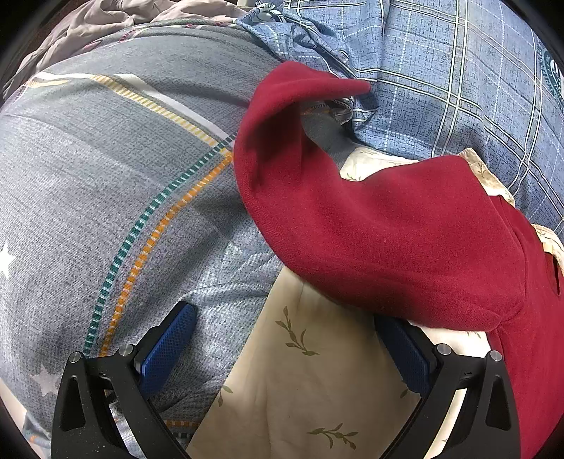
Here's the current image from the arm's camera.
Input: Which is the far one, pixel [170, 338] or pixel [181, 186]?
Output: It's pixel [181, 186].
Input: Which is the far one, pixel [231, 71] or pixel [135, 277]?
Output: It's pixel [231, 71].
Input: Compute the depth of pixel [194, 359] in camera coordinates. (in centimetres)
Output: 9.1 centimeters or so.
Input: How far apart, point to point, are pixel [194, 359] and pixel [366, 365]? (in centimetres)
Output: 8.5 centimeters
Input: Checking: how far is pixel [182, 73] from my camera right now? (in centimetres)
Output: Around 9.9 centimeters.
Input: Checking: how far is pixel [366, 365] from my camera right now? (in centimetres)
Output: I'd estimate 8.5 centimeters.
Input: Estimate how far pixel [181, 186] lies from pixel [231, 71] in the physical scene. (in centimetres)
Output: The distance is about 10.6 centimeters.
